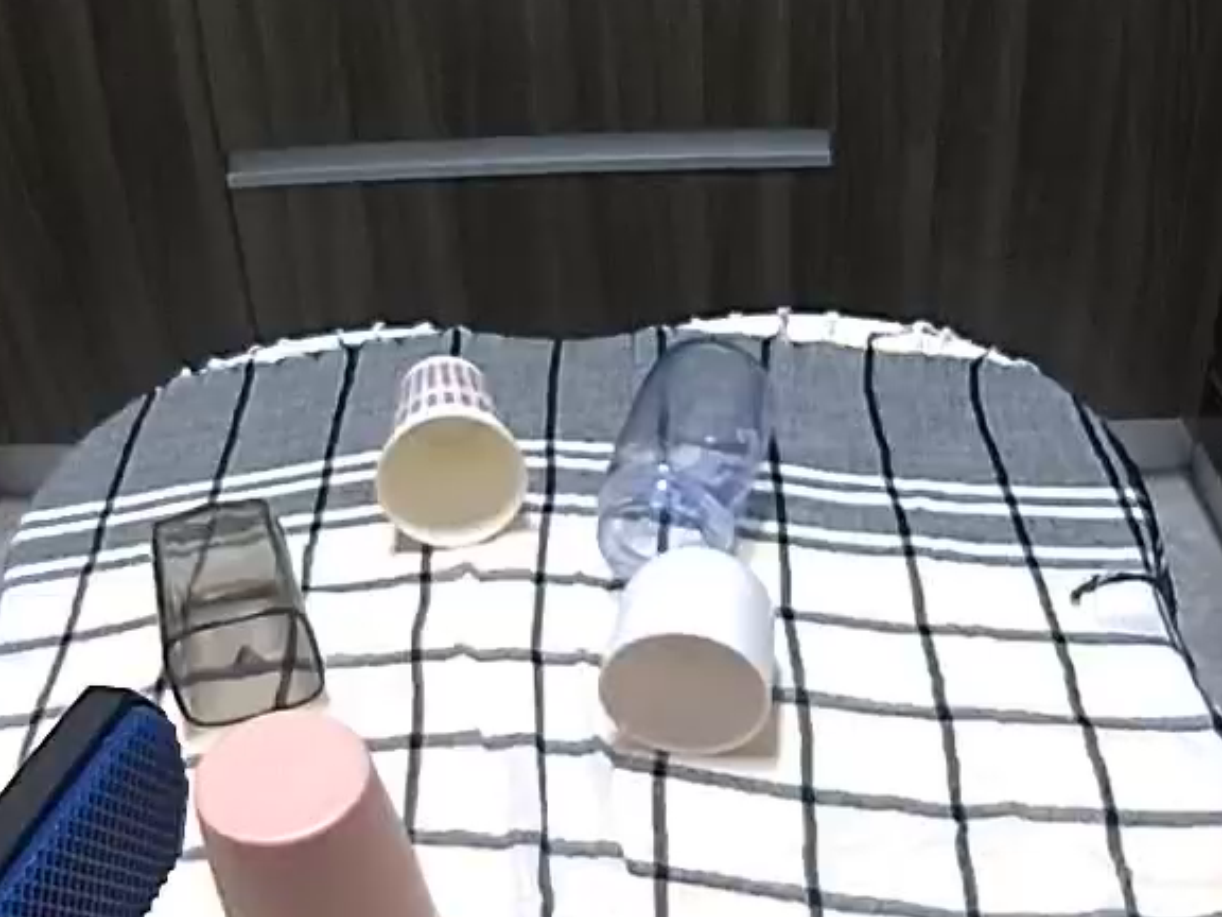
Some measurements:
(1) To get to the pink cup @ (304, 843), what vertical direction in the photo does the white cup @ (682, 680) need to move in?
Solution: Down
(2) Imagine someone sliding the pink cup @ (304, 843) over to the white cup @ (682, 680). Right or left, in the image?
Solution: Right
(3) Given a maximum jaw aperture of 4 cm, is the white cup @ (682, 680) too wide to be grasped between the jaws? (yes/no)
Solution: Yes
